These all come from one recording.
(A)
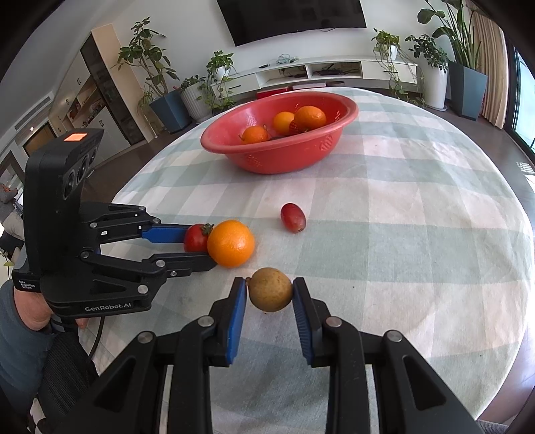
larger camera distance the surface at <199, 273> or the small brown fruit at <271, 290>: surface at <199, 273>
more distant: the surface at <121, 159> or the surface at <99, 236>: surface at <121, 159>
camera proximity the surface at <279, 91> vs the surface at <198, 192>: surface at <198, 192>
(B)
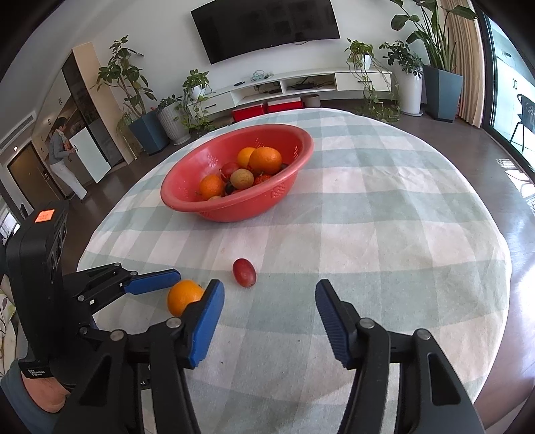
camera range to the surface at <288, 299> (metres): 0.16
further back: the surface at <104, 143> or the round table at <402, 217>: surface at <104, 143>
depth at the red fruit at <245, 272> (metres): 0.17
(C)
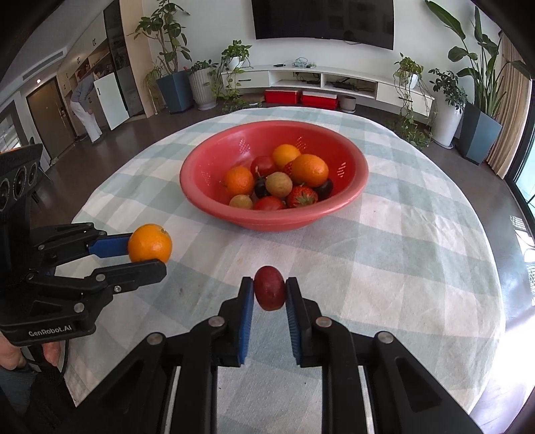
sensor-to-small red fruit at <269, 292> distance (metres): 0.11
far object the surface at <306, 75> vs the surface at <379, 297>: surface at <306, 75>
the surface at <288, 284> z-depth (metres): 0.11
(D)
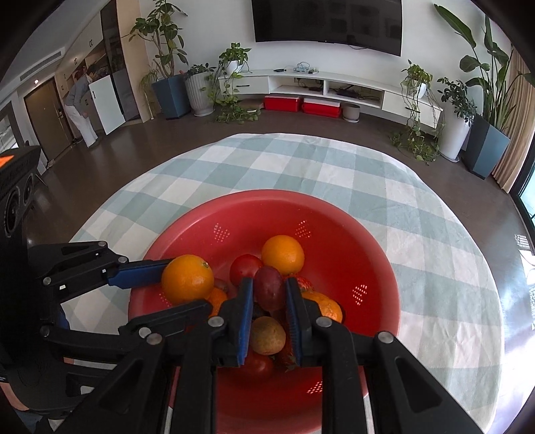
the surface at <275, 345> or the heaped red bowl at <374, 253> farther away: heaped red bowl at <374, 253>
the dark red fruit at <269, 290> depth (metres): 0.11
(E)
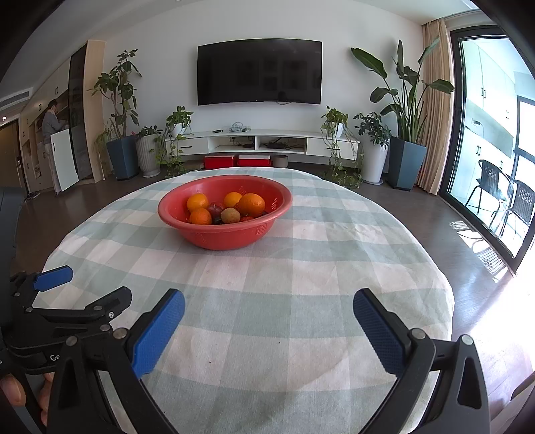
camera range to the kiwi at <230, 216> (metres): 0.27
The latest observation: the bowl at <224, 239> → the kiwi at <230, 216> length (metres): 0.04
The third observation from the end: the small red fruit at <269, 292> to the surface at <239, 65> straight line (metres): 2.27
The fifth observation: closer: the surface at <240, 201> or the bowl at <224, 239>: bowl at <224, 239>
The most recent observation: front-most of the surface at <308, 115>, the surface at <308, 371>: surface at <308, 371>
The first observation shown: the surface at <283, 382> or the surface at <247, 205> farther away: surface at <247, 205>
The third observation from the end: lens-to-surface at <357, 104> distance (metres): 1.70
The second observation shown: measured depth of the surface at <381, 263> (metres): 0.16
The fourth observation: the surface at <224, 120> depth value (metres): 1.69
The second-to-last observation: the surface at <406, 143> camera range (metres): 1.26
